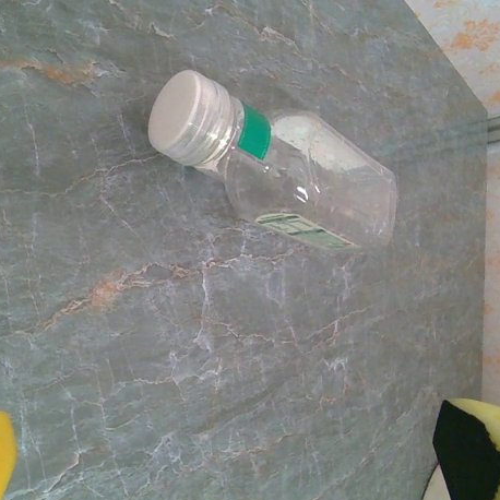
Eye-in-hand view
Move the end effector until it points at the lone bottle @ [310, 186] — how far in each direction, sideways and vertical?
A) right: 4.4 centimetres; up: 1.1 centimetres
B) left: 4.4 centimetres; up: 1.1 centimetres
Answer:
A) right: 4.4 centimetres; up: 1.1 centimetres
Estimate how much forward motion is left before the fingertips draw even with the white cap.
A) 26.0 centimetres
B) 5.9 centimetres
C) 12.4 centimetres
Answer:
C) 12.4 centimetres
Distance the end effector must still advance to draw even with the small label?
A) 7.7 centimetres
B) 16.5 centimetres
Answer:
B) 16.5 centimetres
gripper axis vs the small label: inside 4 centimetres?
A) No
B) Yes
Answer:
A) No
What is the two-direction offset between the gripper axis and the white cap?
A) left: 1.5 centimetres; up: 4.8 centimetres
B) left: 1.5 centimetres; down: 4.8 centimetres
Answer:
A) left: 1.5 centimetres; up: 4.8 centimetres
